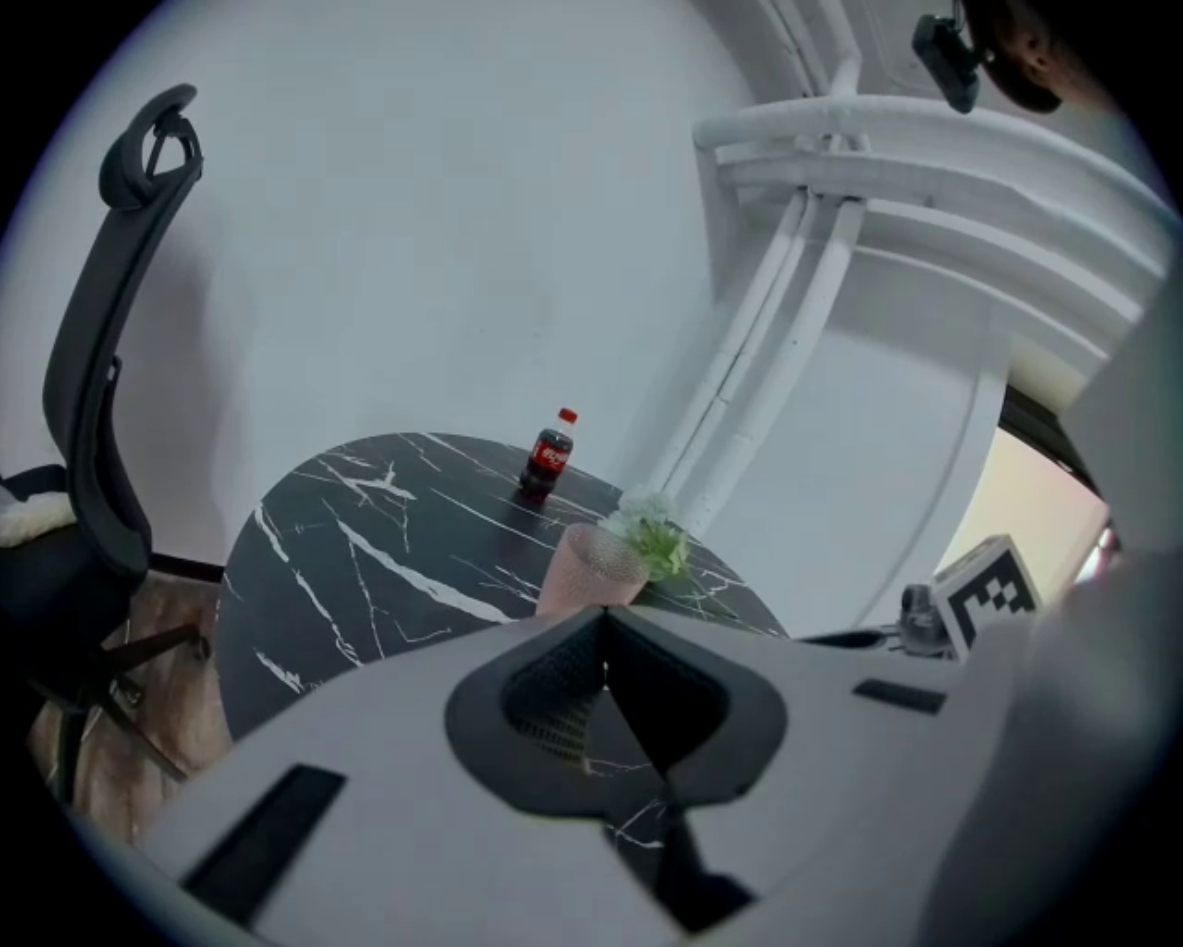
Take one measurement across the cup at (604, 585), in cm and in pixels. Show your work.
Real size ≈ 7.1 cm
Edge pixels: (549, 564), (635, 597)
Size in the image = √((635 - 549)² + (597 - 564)²) = 92 px
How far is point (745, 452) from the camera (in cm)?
71.8
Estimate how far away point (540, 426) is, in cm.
88.7
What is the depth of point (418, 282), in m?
0.514
